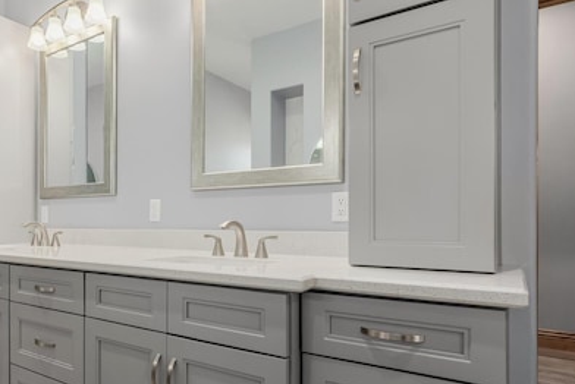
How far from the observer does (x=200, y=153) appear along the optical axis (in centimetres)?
205

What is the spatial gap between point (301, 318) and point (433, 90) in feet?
2.38

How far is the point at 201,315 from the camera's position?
1.22m

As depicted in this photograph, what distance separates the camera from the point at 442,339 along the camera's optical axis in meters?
1.00

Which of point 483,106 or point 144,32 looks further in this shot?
point 144,32

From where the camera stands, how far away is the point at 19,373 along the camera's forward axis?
1.63 m

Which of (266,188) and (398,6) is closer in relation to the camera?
(398,6)

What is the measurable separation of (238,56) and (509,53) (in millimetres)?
1037

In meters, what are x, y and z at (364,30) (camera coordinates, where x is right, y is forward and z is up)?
(0.22, 1.41, 0.48)

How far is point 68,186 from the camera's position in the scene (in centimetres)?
253

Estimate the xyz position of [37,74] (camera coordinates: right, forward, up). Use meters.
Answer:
(-1.67, 2.79, 0.79)

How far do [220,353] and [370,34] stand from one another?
103cm

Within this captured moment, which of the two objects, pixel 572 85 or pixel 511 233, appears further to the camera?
pixel 572 85

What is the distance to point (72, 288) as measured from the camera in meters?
1.50

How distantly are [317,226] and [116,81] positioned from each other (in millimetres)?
1427

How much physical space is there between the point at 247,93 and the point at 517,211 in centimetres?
112

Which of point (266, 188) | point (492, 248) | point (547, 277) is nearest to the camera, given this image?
point (492, 248)

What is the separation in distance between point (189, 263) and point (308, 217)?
53cm

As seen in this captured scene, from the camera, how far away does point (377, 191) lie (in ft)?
4.49

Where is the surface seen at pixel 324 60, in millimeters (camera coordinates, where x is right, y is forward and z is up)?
(130, 1788, 499)

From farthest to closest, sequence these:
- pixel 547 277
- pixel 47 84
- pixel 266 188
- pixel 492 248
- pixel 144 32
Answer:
1. pixel 547 277
2. pixel 47 84
3. pixel 144 32
4. pixel 266 188
5. pixel 492 248

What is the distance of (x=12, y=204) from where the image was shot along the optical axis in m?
2.58

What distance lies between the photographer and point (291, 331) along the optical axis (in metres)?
1.11
